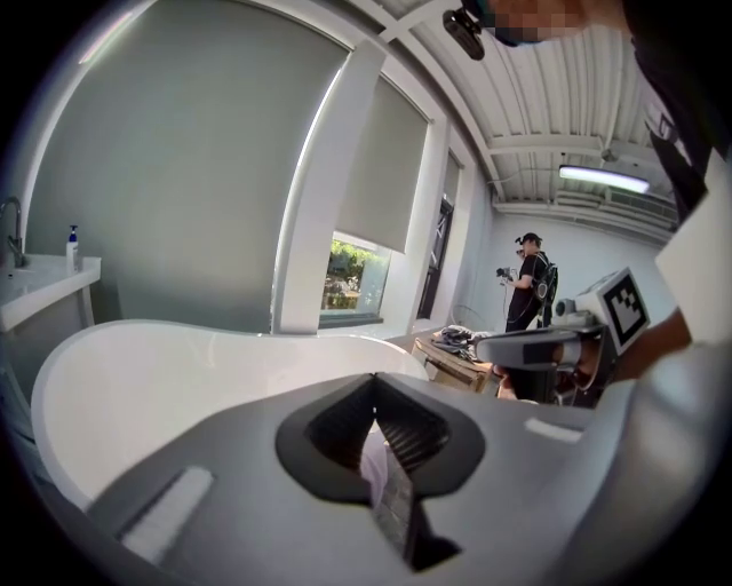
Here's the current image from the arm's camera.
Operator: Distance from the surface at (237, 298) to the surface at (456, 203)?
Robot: 2432 millimetres
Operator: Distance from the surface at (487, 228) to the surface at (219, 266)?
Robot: 3346 millimetres
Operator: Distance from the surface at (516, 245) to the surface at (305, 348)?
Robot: 3534 millimetres
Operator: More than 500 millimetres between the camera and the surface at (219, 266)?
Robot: yes
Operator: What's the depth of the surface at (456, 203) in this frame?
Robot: 1922 millimetres
